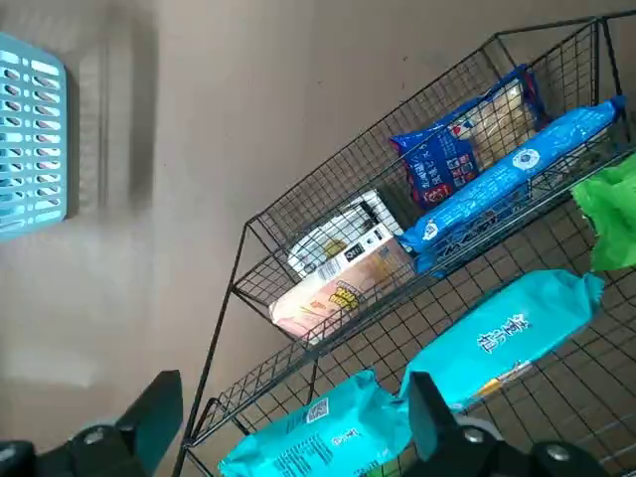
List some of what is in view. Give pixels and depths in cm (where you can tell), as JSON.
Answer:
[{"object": "wire rack", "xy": [398, 318]}, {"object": "blue packets", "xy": [518, 173], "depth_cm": 35.7}]

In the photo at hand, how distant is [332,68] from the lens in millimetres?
540

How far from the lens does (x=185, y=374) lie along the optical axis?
26.45 inches

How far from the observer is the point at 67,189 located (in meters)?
0.61

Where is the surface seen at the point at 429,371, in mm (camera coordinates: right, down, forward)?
(60, 71, 207)

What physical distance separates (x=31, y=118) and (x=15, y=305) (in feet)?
1.16

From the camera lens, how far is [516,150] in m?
0.37

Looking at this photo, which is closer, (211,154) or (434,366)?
(434,366)

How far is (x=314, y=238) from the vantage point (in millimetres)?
541

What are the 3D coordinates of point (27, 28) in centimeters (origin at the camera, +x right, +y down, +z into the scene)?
(-43.2, -31.4, 56.8)

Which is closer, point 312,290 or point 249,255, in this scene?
point 312,290

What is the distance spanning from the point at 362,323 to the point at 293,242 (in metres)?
0.39

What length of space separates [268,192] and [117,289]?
1.028 ft

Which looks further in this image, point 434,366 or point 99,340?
point 99,340

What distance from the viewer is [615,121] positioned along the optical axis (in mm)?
344

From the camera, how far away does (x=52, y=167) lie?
0.57m

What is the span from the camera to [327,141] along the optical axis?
0.56 meters

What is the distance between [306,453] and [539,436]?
59.0 centimetres
